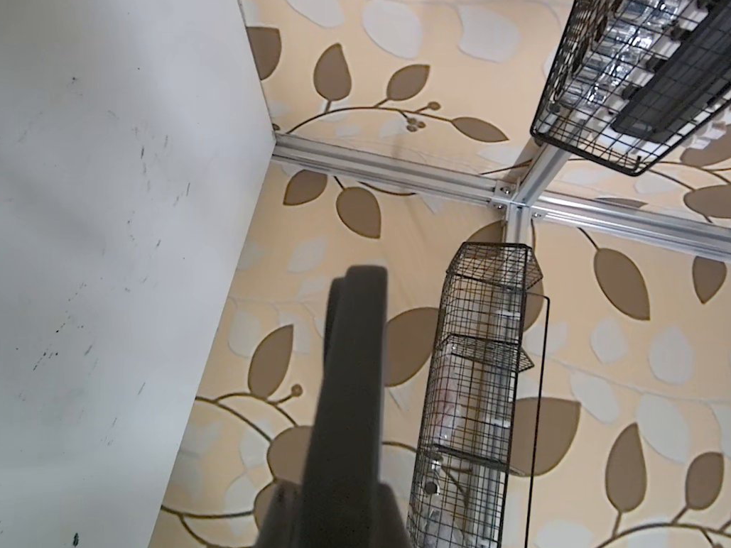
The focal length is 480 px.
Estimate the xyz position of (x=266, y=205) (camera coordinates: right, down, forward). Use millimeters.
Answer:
(-171, -110, 794)

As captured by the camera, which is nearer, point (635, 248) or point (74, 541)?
point (74, 541)

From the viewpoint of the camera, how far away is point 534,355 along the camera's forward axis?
729mm

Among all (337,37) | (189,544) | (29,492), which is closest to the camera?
(29,492)

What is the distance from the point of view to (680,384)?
2.405ft

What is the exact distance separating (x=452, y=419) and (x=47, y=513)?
398 mm

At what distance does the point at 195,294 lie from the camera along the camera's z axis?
1.820ft

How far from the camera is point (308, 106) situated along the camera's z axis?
27.83 inches

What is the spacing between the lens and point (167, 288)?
0.477 m

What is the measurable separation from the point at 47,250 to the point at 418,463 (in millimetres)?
461

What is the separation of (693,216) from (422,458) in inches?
21.54

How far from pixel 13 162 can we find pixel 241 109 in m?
0.349

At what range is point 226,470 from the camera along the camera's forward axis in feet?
2.217

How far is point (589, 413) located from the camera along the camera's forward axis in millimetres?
714

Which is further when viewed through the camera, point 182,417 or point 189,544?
point 189,544

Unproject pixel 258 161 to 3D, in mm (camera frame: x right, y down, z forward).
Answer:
(-159, -156, 683)

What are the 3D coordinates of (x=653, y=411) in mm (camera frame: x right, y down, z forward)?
(405, 180, 720)

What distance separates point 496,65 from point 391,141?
0.729 feet

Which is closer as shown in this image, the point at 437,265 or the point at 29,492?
the point at 29,492

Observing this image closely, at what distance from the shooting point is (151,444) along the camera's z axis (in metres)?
0.529

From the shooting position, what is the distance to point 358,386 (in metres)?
0.083

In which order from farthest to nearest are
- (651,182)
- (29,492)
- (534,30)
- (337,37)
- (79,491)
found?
(651,182)
(337,37)
(534,30)
(79,491)
(29,492)

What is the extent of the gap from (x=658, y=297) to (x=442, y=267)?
12.94 inches
